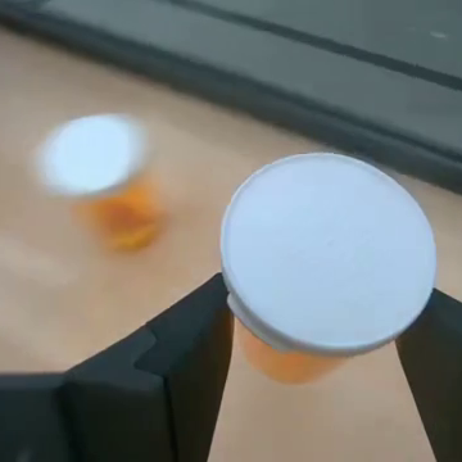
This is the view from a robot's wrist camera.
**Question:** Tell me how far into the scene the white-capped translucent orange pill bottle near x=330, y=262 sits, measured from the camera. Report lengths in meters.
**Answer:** 0.084

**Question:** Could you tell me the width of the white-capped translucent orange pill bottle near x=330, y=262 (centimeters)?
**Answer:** 4.6

